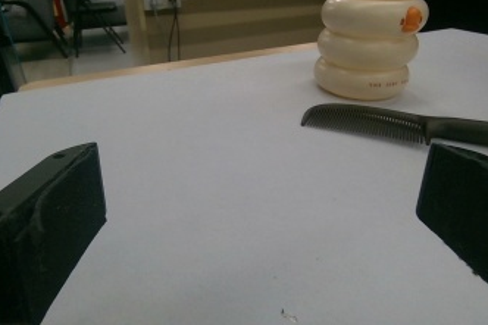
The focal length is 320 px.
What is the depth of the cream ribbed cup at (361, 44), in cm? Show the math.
Real span: about 10.0 cm
Endpoints: (318, 39), (417, 51)
Span in the image = sqrt((417 - 318)^2 + (51 - 39)^2) = 100 px
Depth = focal length * real span / span in the image = 320 * 10.0 / 100 = 32.0 cm
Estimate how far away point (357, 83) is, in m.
0.332
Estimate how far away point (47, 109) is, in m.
0.344
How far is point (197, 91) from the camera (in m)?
0.378
